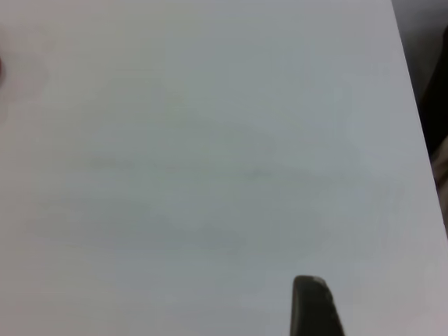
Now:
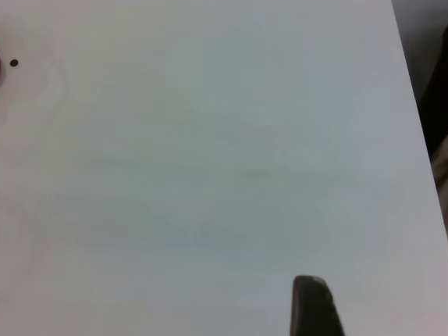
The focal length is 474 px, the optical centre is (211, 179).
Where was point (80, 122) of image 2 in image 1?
[80, 122]
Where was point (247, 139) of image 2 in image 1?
[247, 139]
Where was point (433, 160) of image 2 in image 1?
[433, 160]
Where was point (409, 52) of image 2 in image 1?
[409, 52]
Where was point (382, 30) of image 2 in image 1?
[382, 30]
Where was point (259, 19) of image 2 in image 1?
[259, 19]
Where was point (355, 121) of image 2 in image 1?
[355, 121]
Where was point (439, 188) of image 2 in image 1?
[439, 188]
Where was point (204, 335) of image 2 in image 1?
[204, 335]
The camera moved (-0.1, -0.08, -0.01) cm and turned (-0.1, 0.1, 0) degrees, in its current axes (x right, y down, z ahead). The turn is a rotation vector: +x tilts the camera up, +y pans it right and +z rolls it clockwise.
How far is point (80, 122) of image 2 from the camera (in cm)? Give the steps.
Match in image 1: (80, 122)
Lens distortion: small
Without the rotation = (80, 122) rotated by (0.1, -0.1, 0) degrees = (79, 121)
Parallax in x = 79 - 80 = -1 px, too small to triangulate
Estimated depth ~ 55.4 cm
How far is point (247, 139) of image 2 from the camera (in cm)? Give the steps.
Match in image 1: (247, 139)
Lens distortion: small
Without the rotation = (247, 139) rotated by (0.1, -0.1, 0) degrees = (246, 138)
Parallax in x = 246 - 247 = -1 px, too small to triangulate
Estimated depth ~ 56.0 cm
